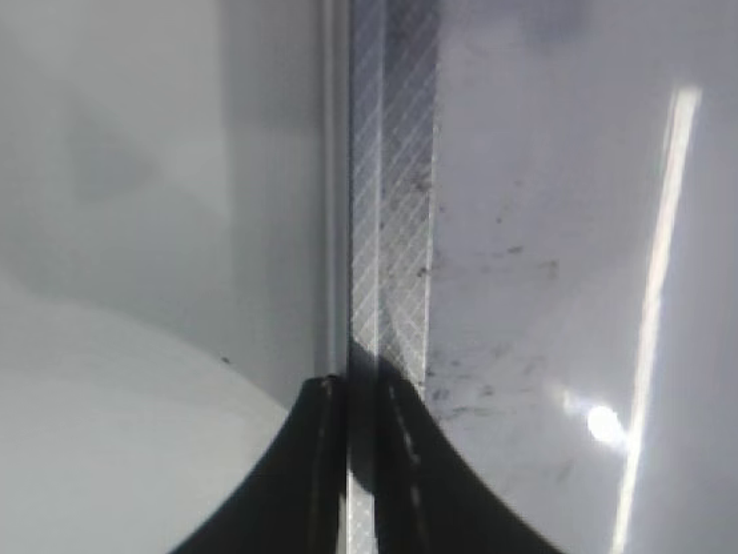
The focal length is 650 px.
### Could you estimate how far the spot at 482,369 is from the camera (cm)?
14.0 cm.

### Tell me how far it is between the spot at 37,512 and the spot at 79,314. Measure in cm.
4.3 cm.

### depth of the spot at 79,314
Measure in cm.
12.0 cm.

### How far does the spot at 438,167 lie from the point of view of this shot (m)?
0.122 m.

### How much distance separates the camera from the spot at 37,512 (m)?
0.131 m.

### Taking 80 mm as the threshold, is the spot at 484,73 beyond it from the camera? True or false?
True.

